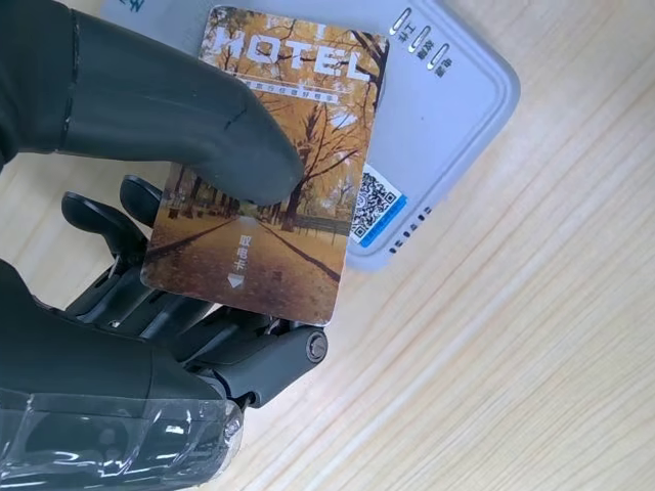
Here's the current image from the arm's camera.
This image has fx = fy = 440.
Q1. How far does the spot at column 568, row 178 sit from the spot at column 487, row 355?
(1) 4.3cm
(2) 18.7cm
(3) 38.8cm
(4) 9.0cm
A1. (4)

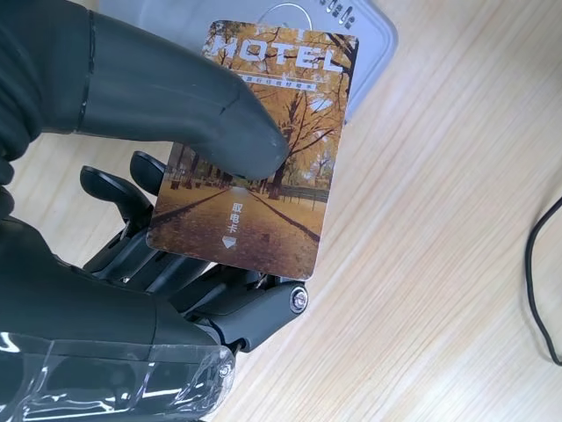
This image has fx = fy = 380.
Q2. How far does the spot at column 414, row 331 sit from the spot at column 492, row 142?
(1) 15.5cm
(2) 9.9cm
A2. (1)

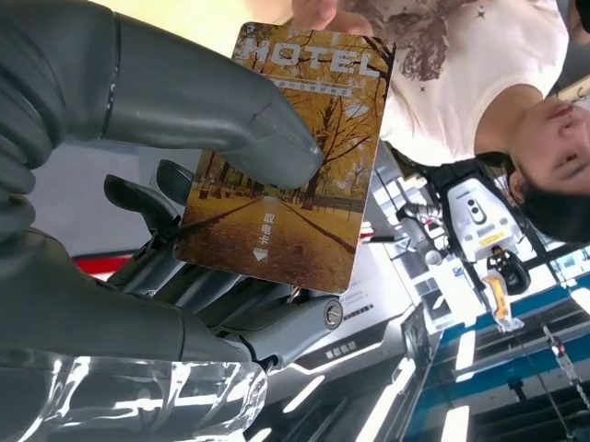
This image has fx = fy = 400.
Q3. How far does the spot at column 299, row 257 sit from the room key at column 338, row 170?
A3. 3.1cm

